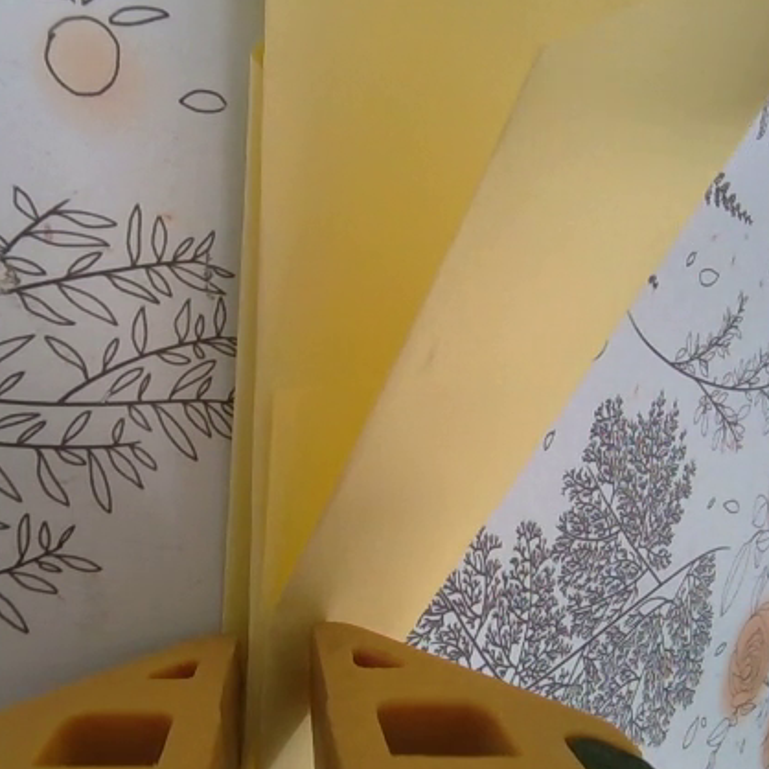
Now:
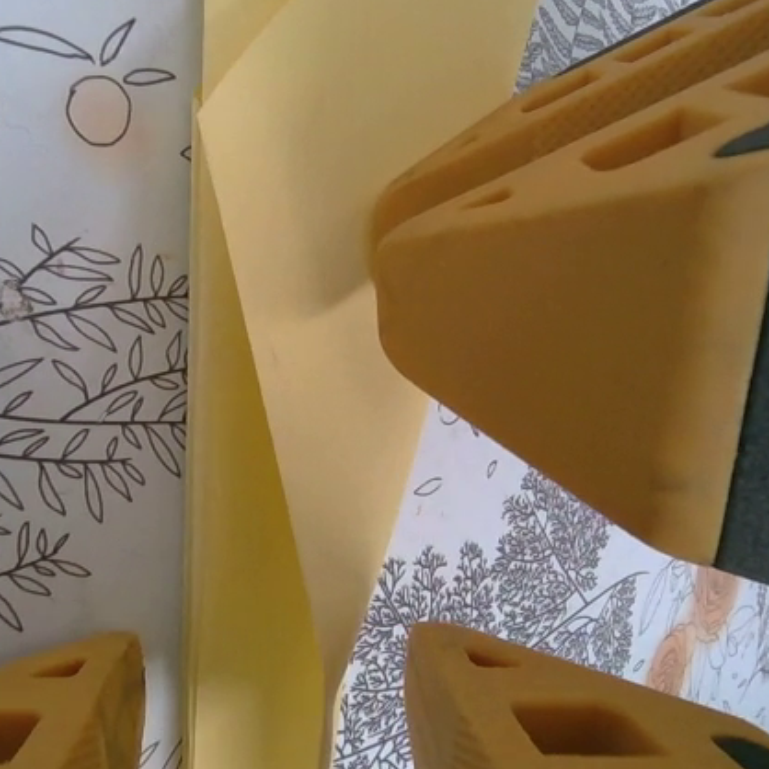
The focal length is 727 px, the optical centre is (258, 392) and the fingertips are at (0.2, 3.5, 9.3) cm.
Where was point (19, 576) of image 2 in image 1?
[21, 574]
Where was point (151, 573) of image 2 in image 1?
[170, 565]
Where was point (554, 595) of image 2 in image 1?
[624, 575]
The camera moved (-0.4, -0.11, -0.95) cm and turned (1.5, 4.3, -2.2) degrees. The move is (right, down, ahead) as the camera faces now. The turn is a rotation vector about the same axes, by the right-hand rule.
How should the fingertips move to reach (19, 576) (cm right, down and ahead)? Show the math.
Same point in image 1: (21, 574)
Lens distortion: small
Without the rotation = (21, 574) rotated by (-1.5, -4.3, 2.2) degrees = (-50, 589)
Parallax in x = -50 - 19 = -69 px
Pixels from centre = -50 - 258 = -308 px
Depth = (focal length * move right - pixels from centre * move ahead) / parallax = (727 * (-0.4) - (-308) * (-0.95)) / (-69) = (-290.8 - 292.6) / (-69) = -583.4 / (-69) = 8.5 cm
Right of the camera = (x - centre x) * depth / focal length = (19 - 258) * 8.5 / 727 = -2.8 cm
Down from the camera = (y - centre y) * depth / focal length = (576 - 392) * 8.5 / 727 = 2.2 cm
Offset = (right, down, depth) - fingertips = (-2.8, 2.2, 8.5) - (0.2, 3.5, 9.3) = (-3.0, -1.3, -0.8) cm
Is that point where the fingertips would close? maybe
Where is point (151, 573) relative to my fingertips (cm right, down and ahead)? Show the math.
Same point in image 1: (170, 565)
Lens distortion: small
Without the rotation = (170, 565) rotated by (-1.5, -4.3, 2.2) degrees = (106, 583)
Parallax in x = 106 - 151 = -45 px
Pixels from centre = 106 - 258 = -152 px
Depth = (focal length * move right - pixels from centre * move ahead) / parallax = (727 * (-0.4) - (-152) * (-0.95)) / (-45) = (-290.8 - 144.4) / (-45) = -435.2 / (-45) = 9.7 cm
Right of the camera = (x - centre x) * depth / focal length = (151 - 258) * 9.7 / 727 = -1.4 cm
Down from the camera = (y - centre y) * depth / focal length = (573 - 392) * 9.7 / 727 = 2.4 cm
Offset = (right, down, depth) - fingertips = (-1.4, 2.4, 9.7) - (0.2, 3.5, 9.3) = (-1.6, -1.1, 0.4) cm
Is that point where the fingertips would close? maybe
